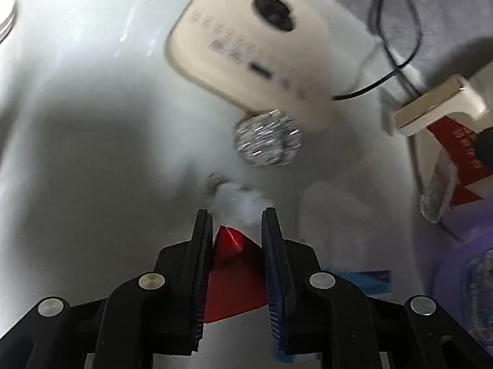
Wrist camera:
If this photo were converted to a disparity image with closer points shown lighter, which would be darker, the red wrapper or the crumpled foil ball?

the crumpled foil ball

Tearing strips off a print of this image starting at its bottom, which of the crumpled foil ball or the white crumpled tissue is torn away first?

the white crumpled tissue

